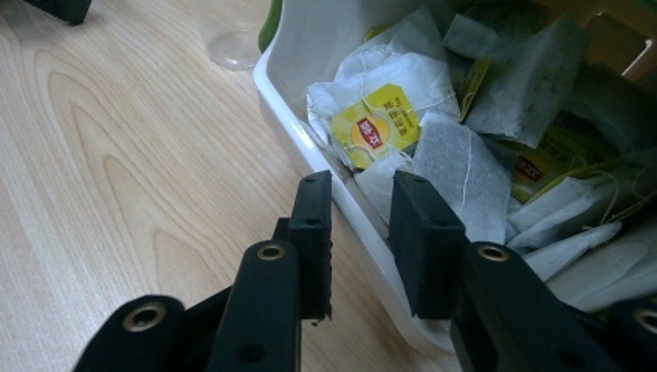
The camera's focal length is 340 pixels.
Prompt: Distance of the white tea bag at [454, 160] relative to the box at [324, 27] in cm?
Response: 7.9 centimeters

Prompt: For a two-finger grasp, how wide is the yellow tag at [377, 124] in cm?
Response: 3.3 centimeters

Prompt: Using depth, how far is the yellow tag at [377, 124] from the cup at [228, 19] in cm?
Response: 16.9 centimeters

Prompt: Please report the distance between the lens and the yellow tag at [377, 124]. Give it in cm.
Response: 14.5 centimeters

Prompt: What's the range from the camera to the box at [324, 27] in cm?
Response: 14.5 centimeters

